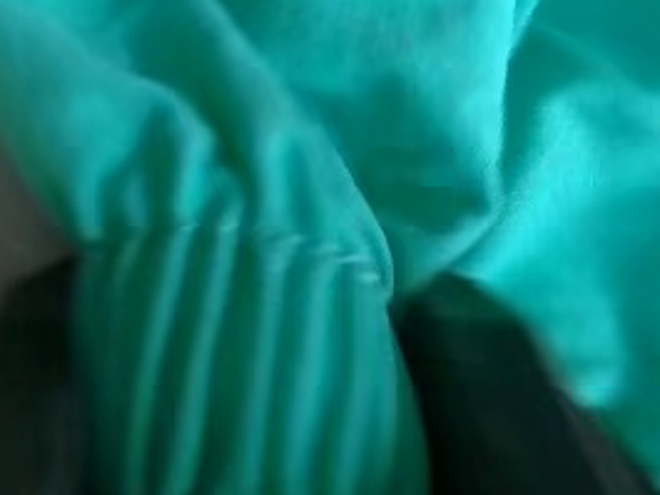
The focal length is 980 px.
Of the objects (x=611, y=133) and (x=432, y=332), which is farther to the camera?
(x=611, y=133)

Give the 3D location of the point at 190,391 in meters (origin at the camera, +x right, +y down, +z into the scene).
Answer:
(-0.010, 0.010, 0.068)

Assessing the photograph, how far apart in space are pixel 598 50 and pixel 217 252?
0.068m

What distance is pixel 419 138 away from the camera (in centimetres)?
9.3

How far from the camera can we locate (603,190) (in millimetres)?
114

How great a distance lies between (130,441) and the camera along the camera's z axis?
0.066m

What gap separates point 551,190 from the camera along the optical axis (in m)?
0.109

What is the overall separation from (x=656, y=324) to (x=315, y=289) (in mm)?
54

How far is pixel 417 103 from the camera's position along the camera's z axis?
9.3 centimetres

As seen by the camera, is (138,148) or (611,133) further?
(611,133)

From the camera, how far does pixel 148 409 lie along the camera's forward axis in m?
0.067

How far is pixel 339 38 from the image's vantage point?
9.1 centimetres

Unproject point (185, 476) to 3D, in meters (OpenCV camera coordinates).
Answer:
(-0.010, 0.015, 0.066)

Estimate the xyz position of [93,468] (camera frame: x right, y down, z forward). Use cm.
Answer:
(-1.6, 1.5, 6.5)

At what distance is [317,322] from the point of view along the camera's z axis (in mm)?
71

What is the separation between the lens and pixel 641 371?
0.360 feet

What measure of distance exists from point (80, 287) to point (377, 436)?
0.024 meters

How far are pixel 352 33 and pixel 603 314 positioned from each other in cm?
4.3

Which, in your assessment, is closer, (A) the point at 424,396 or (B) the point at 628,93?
(A) the point at 424,396

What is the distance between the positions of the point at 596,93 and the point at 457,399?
5.9cm

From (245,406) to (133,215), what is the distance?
16 mm
